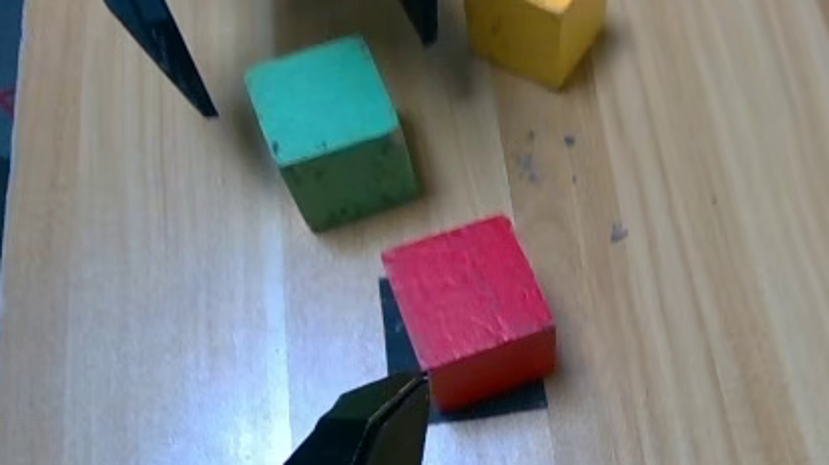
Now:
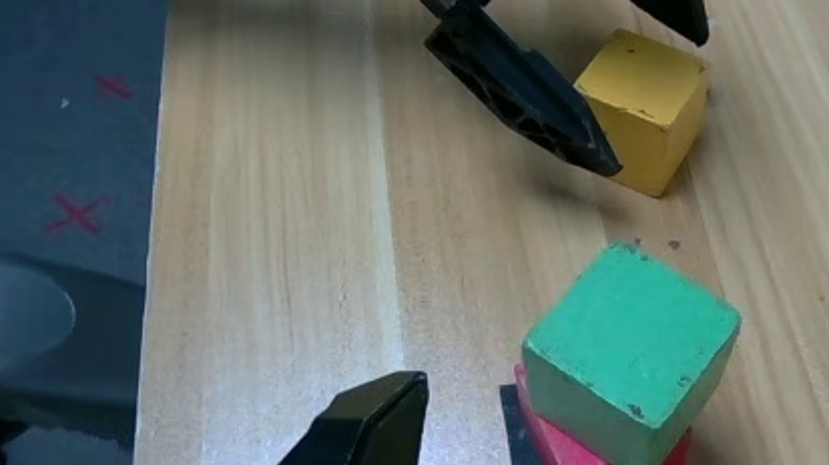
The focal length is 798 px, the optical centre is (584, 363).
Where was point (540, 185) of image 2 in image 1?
[434, 71]
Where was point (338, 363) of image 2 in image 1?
[213, 250]
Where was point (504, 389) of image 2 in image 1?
[383, 282]
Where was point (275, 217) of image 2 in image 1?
[153, 95]
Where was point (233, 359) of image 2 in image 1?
[103, 242]
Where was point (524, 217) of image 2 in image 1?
[416, 106]
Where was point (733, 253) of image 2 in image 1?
[629, 152]
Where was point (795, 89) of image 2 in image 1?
out of view
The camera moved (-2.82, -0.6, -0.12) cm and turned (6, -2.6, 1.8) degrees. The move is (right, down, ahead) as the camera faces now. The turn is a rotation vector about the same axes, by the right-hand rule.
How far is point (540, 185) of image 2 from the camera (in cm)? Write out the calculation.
Same point in image 1: (434, 71)
Lens distortion: small
Without the rotation = (434, 71) rotated by (-6, 2.6, -1.8) degrees = (468, 168)
Shift in x = 468 - 540 = -72 px
Pixels from centre = 468 - 584 = -116 px
Depth = (focal length * move right - pixels from centre * move ahead) / shift = (798 * (-2.82) - (-116) * (-0.12)) / (-72) = (-2250.36 - 13.92) / (-72) = -2264.28 / (-72) = 31.4 cm
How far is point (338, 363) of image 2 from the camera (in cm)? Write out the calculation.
Same point in image 1: (213, 250)
Lens distortion: small
Without the rotation = (213, 250) rotated by (-6, 2.6, -1.8) degrees = (257, 346)
Shift in x = 257 - 338 = -81 px
Pixels from centre = 257 - 584 = -327 px
Depth = (focal length * move right - pixels from centre * move ahead) / shift = (798 * (-2.82) - (-327) * (-0.12)) / (-81) = (-2250.36 - 39.24) / (-81) = -2289.6 / (-81) = 28.3 cm
